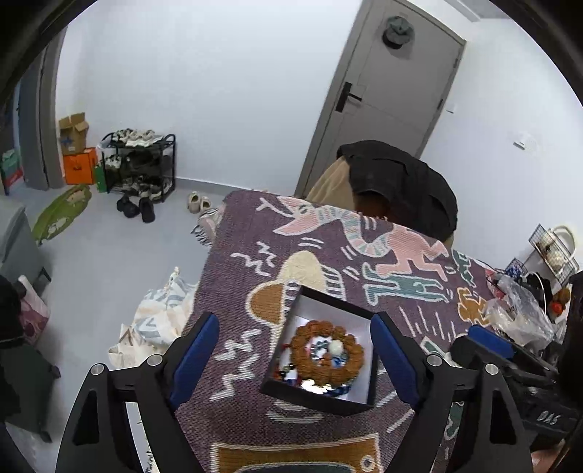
Straight-line distance, the surface at (405, 214) to the surface at (318, 309): 55.8 centimeters.
The estimated depth of the surface at (231, 84) from the camera is 116.4 centimeters.
From the look of it, the surface at (357, 84) is 117.4 centimeters from the camera.
The distance of the surface at (231, 84) from the surface at (145, 235) is about 116.9 centimeters.
